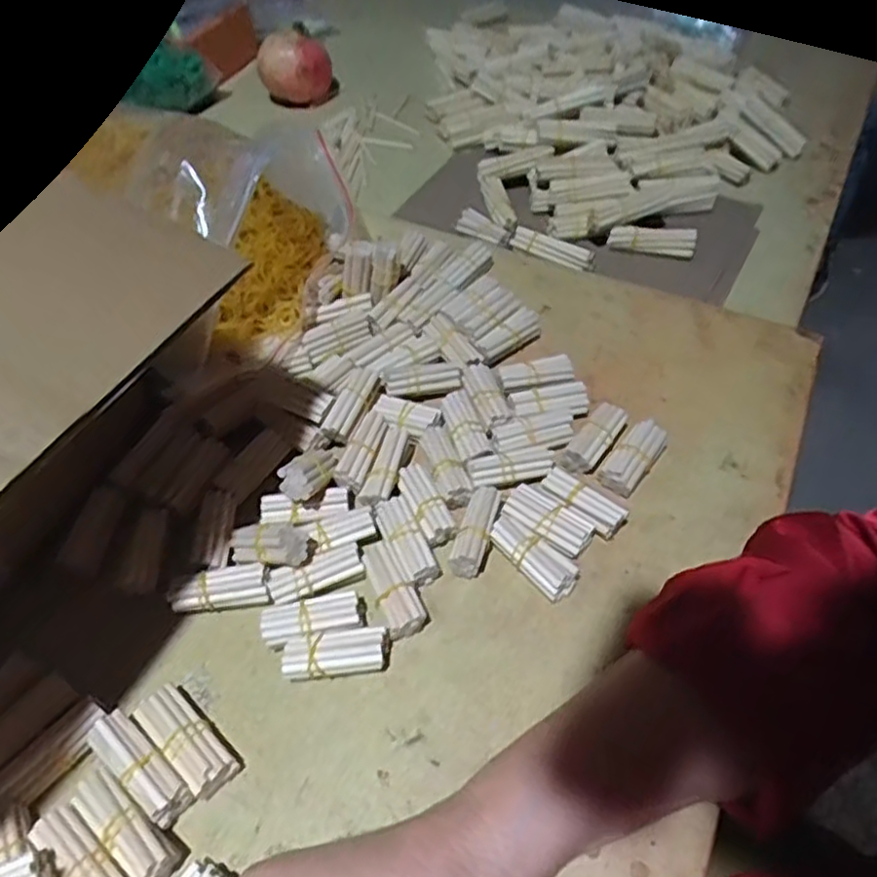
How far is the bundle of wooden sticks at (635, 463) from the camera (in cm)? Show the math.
Edge pixels: (657, 424), (607, 489)
Real size ≈ 5.0 cm
Size in the image = √((657 - 607)² + (489 - 424)²) = 82 px
Focal length ≈ 710 px
Depth = focal length × real size / size in the image = 710 × 5.0 / 82 = 43.3 cm
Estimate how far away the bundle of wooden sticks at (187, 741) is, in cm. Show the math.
Edge pixels: (150, 695), (222, 786)
Real size ≈ 5.6 cm
Size in the image = √((222 - 150)² + (786 - 695)²) = 116 px
Depth = focal length × real size / size in the image = 710 × 5.6 / 116 = 34.3 cm
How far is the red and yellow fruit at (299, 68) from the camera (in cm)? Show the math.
Edge pixels: (293, 30), (293, 106)
Real size ≈ 7.8 cm
Size in the image = 106 - 30 = 76 px
Depth = focal length × real size / size in the image = 710 × 7.8 / 76 = 72.9 cm
